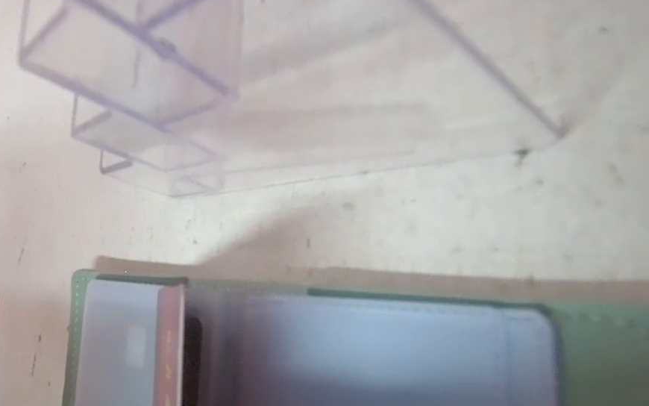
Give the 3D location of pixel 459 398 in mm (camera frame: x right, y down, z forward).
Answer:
(20, 30, 90)

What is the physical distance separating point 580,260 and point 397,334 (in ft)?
0.094

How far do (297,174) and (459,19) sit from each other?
0.044 meters

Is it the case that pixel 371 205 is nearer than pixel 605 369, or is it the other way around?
pixel 605 369

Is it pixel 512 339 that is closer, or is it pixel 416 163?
pixel 512 339

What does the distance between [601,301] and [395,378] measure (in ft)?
0.104

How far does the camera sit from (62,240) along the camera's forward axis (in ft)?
0.625

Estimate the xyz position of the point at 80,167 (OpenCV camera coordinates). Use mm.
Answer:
(-101, -14, 191)

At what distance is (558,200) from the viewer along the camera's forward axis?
0.096 meters

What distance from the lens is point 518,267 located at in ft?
0.317

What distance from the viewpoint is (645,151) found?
0.091m

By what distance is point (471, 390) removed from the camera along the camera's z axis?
9.0cm

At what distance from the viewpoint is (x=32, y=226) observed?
210mm

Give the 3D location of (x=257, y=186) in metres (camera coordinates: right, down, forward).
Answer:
(-0.018, -0.004, 0.132)

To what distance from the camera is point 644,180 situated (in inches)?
3.56

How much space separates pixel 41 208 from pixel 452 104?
18.3 centimetres

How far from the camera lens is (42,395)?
7.09 inches

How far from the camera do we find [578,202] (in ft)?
0.308

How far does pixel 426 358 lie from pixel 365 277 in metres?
0.022

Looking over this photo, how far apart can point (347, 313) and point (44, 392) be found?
15.1 centimetres
